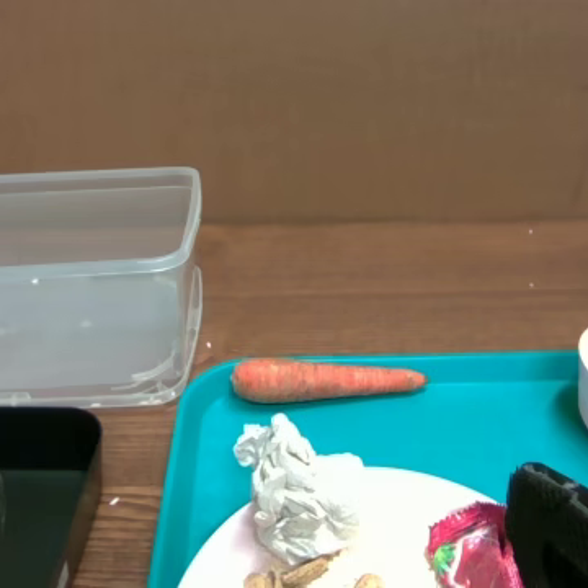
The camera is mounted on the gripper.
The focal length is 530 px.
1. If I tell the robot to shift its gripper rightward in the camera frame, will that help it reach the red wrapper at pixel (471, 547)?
Yes.
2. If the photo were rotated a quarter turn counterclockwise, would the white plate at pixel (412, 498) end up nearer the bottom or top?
Top.
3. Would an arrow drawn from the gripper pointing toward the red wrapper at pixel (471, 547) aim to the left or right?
Right.
